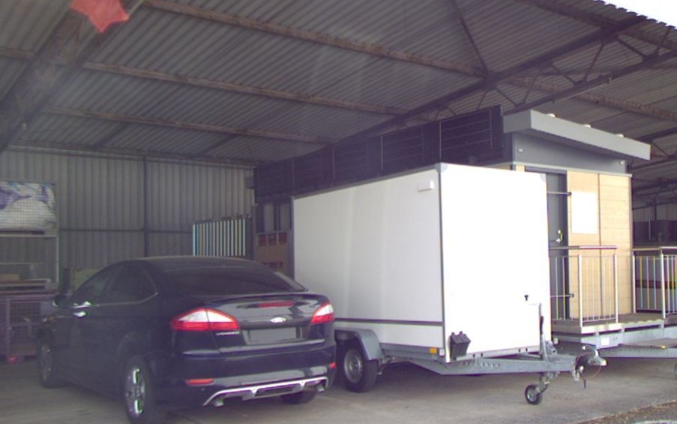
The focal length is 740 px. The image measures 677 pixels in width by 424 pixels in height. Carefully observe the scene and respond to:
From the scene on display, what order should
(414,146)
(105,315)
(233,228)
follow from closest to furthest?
(105,315) → (414,146) → (233,228)

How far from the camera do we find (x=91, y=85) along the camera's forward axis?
568 inches

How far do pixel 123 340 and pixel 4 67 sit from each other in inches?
319

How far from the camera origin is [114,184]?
19.0 m

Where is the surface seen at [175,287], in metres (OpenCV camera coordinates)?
(-1.41, 0.64, 6.68)

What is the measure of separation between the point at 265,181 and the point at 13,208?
4.40 m

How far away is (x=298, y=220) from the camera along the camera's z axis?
32.3 feet

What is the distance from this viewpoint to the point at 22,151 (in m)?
17.8

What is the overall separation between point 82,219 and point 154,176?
6.77 ft

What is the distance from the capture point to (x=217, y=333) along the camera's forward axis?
6217 millimetres

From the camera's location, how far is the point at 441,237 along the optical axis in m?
7.38

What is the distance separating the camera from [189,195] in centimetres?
1998

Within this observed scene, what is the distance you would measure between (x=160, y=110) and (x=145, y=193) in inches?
144

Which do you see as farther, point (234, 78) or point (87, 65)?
point (234, 78)

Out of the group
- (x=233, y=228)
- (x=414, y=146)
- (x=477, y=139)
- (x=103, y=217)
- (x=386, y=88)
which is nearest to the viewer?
(x=477, y=139)

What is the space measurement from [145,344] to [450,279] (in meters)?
2.91

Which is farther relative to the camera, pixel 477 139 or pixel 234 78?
pixel 234 78

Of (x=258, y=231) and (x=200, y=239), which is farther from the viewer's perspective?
(x=200, y=239)

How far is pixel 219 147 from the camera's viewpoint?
1960 centimetres

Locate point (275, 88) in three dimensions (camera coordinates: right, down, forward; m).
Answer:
(-1.22, -2.33, 14.97)

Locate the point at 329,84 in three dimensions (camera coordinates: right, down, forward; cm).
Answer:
(-15, -243, 1499)

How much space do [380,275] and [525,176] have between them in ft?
6.29

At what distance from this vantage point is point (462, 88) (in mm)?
15075
